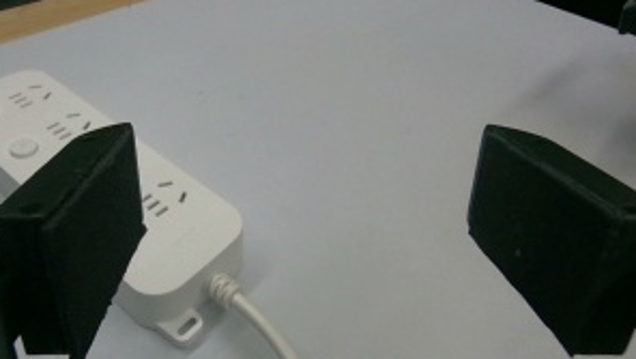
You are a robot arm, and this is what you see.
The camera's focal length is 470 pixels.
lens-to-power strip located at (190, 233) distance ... 22.8 centimetres
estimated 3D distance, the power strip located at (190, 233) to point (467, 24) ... 41.6 centimetres
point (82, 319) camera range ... 7.6 centimetres
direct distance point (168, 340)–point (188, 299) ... 2.3 centimetres
